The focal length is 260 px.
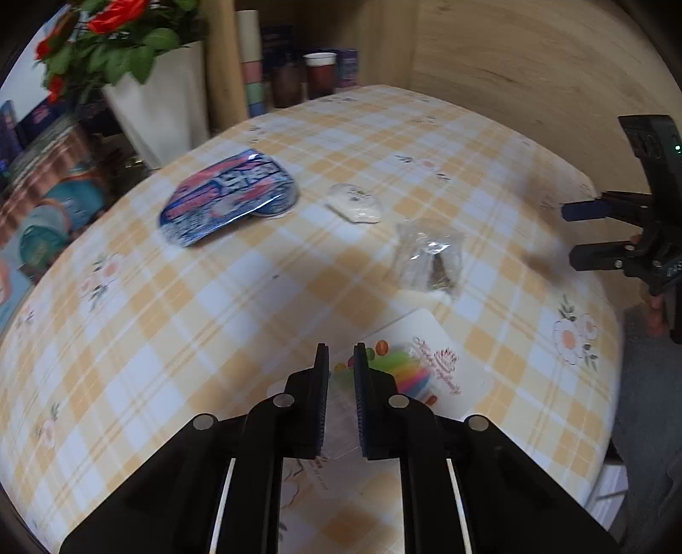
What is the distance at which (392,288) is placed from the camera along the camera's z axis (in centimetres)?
17.1

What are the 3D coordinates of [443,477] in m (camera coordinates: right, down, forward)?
(0.024, 0.045, 0.044)

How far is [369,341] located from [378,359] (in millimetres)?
12

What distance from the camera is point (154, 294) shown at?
0.17m

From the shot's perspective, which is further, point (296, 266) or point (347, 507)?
point (296, 266)

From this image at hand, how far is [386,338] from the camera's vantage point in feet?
0.49

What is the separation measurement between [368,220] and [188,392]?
0.17m

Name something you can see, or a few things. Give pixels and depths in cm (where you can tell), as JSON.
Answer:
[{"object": "clear plastic bag", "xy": [431, 258]}, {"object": "small white packet", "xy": [356, 204], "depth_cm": 19.6}, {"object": "blue snack wrapper", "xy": [230, 196], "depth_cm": 19.2}, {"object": "candle card", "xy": [420, 371], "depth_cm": 13.9}]

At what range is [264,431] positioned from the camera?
5.6cm

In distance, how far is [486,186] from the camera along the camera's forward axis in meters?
0.25

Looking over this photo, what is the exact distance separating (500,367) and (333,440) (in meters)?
0.11

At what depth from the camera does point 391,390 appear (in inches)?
3.27

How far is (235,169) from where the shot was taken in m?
0.21

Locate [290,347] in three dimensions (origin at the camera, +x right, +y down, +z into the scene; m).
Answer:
(-0.028, 0.037, 0.147)

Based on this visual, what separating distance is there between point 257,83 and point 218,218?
0.35m

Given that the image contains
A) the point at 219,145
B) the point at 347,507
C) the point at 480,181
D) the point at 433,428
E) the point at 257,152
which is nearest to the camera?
the point at 433,428

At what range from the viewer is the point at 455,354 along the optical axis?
14.4 cm

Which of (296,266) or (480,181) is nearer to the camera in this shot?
(296,266)
